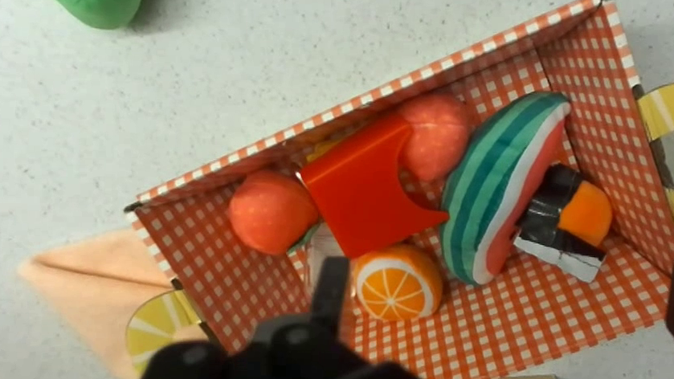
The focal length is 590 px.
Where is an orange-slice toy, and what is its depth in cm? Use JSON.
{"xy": [399, 287], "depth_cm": 38.4}
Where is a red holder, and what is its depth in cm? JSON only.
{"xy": [369, 190], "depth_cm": 34.9}
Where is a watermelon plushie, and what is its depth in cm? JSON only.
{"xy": [497, 188], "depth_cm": 34.3}
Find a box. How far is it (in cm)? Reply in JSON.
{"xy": [618, 131], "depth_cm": 31.5}
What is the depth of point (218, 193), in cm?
37.5
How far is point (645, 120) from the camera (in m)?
0.290
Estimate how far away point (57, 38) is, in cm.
38.2
